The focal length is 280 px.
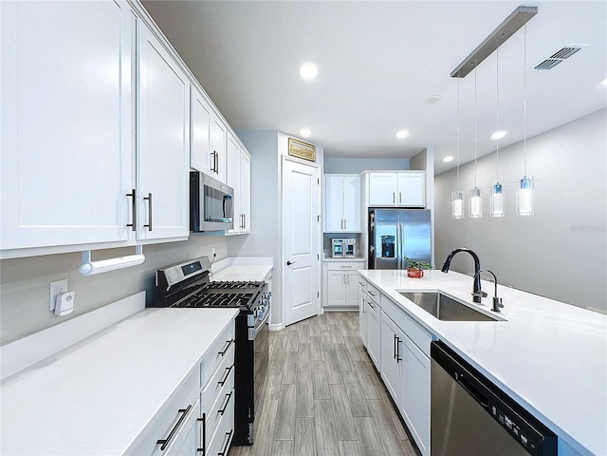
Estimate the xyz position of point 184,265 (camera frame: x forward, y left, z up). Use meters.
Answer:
(2.13, 0.92, -0.29)

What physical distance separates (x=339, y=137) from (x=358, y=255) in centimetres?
222

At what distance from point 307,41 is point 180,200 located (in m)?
1.44

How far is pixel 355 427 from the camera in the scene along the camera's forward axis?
196 cm

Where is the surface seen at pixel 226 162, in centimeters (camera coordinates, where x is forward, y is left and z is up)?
(260, 73, 61)

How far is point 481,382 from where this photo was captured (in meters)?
1.07

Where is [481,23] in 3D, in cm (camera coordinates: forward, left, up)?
(180, -116, 133)

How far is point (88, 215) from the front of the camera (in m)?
0.92

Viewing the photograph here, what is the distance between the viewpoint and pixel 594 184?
10.7ft

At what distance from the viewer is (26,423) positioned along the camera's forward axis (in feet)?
2.33

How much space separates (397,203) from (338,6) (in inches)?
139

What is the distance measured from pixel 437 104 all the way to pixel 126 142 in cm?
309

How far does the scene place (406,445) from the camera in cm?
181

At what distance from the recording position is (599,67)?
236 centimetres

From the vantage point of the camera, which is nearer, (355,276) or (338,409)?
(338,409)

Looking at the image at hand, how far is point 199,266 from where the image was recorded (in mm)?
2391

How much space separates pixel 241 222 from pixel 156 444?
2531mm

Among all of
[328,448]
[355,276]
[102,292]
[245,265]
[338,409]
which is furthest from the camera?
[355,276]

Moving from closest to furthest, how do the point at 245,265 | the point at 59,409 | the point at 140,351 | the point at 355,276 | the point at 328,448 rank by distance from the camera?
the point at 59,409, the point at 140,351, the point at 328,448, the point at 245,265, the point at 355,276

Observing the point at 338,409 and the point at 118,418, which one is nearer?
the point at 118,418

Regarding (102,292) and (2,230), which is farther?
(102,292)

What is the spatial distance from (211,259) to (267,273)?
0.67 m

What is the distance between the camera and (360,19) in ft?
5.81
